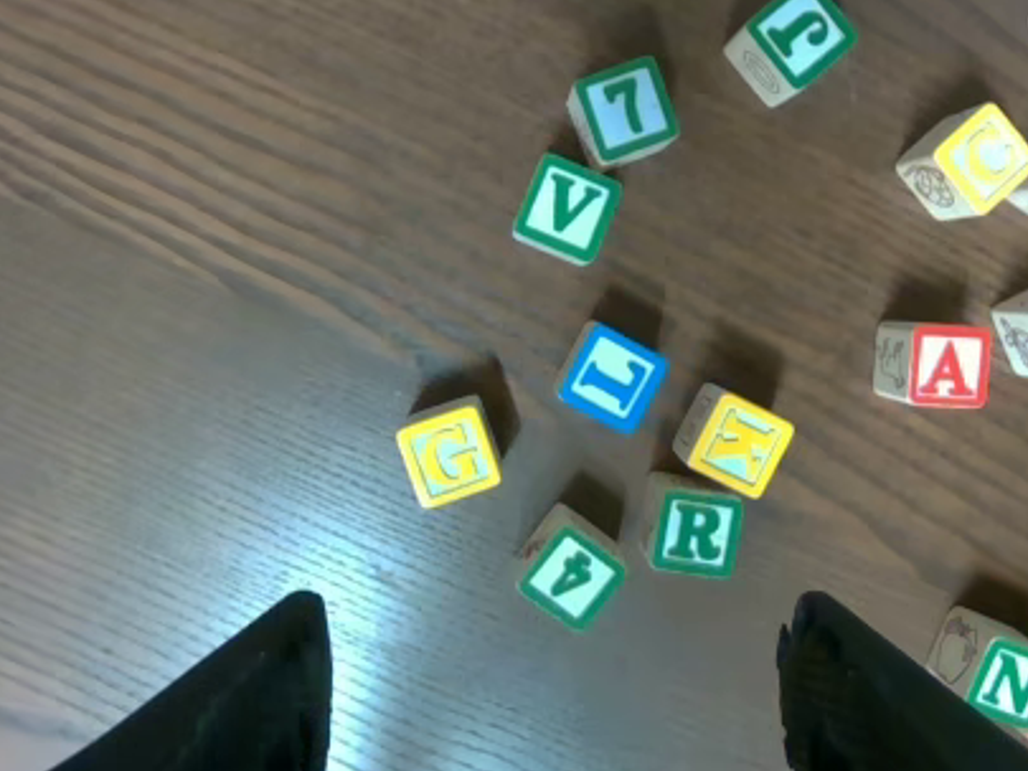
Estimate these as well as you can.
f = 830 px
Question: After releasing the green-framed cube located at (620, 105), which way in the camera image should the wrist move to get to the yellow-faced cube located at (445, 437), left or right?
A. left
B. right
Answer: A. left

Question: Which side of the green-framed cube located at (620, 105), left or right from the camera's view, can a gripper come in from sideways with no risk of bumping the yellow-faced cube located at (445, 437)?
A. left
B. right
Answer: B. right

